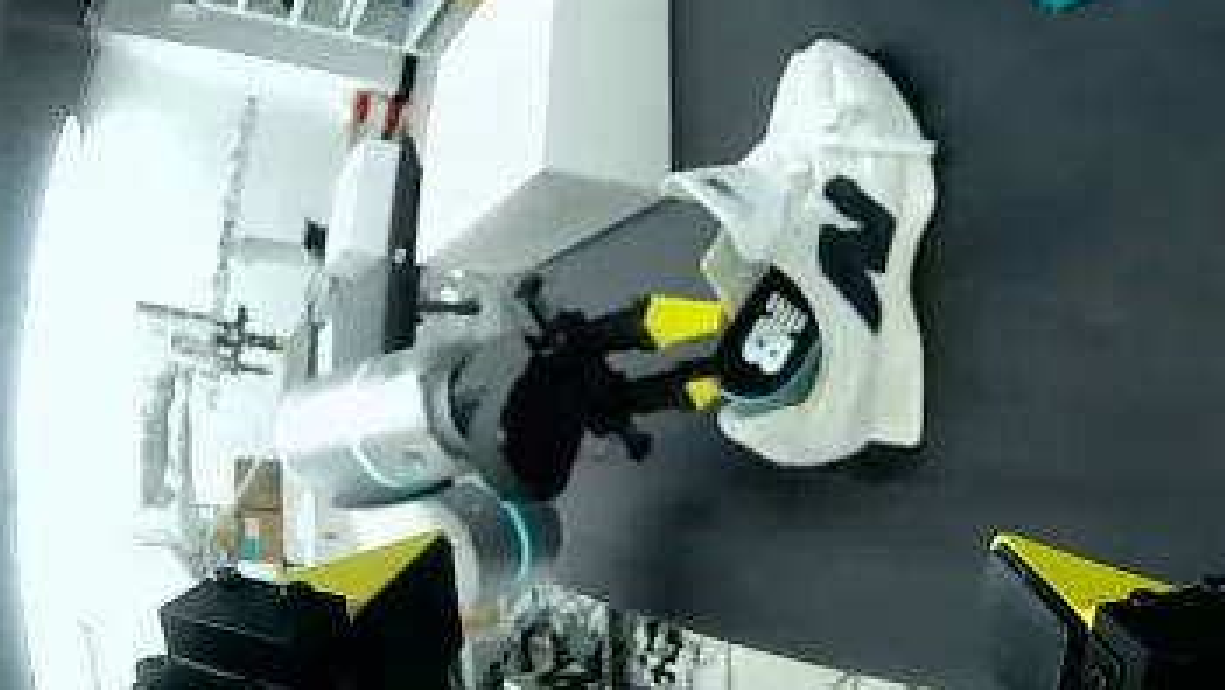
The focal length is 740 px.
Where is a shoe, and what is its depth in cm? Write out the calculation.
Pixel: (827, 211)
Opposite edges: (707, 281), (925, 229)
Apparent size = sqrt((925 - 707)^2 + (281 - 229)^2) = 224 px
Physical size: about 14.3 cm
Distance = focal length * physical size / apparent size = 740 * 14.3 / 224 = 47.2 cm
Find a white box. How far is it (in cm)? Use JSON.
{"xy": [554, 99], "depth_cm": 63.7}
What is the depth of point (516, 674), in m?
2.033
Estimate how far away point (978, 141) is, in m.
0.445
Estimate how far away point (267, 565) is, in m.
3.249
